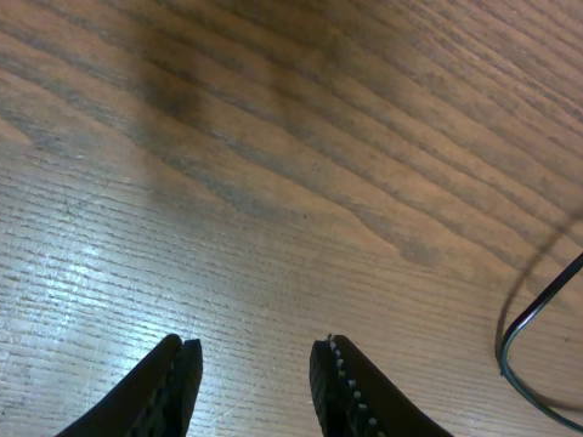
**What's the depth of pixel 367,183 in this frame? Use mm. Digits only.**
178

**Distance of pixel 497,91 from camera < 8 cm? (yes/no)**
No.

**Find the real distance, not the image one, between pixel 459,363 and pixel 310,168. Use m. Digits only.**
0.141

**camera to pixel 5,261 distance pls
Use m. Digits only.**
0.141

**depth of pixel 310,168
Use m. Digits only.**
0.168

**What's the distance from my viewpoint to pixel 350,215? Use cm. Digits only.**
18.0

